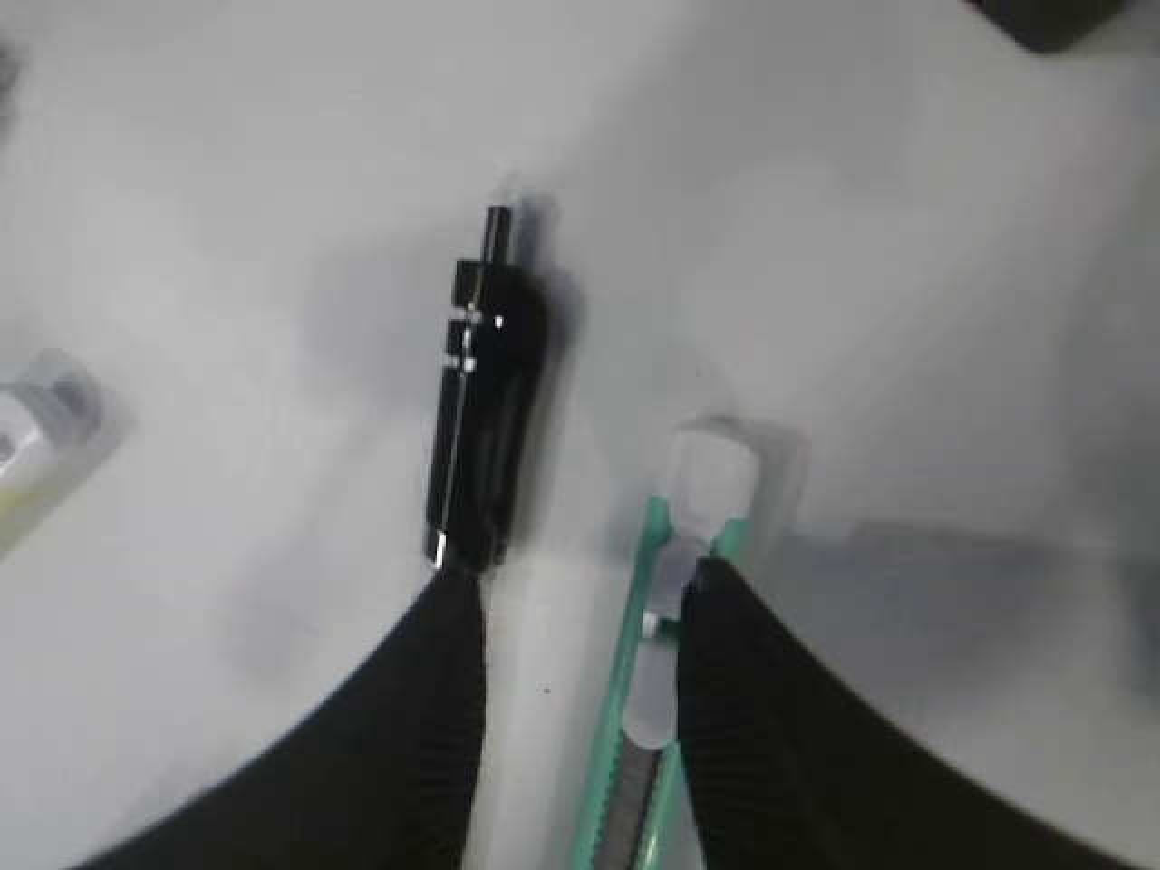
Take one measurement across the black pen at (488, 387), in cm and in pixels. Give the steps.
True size ≈ 1.5 cm
Edge pixels: (440, 382), (537, 394)
Apparent size = √((537 − 440)² + (394 − 382)²) = 98 px
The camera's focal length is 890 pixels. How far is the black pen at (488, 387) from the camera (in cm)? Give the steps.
Distance from the camera = focal length × true size / apparent size = 890 × 1.5 / 98 = 13.6 cm
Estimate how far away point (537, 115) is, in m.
0.14
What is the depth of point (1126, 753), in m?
0.14
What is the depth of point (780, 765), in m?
0.07
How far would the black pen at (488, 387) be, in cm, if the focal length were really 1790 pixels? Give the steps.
Distance from the camera = focal length × true size / apparent size = 1790 × 1.5 / 98 = 27.4 cm
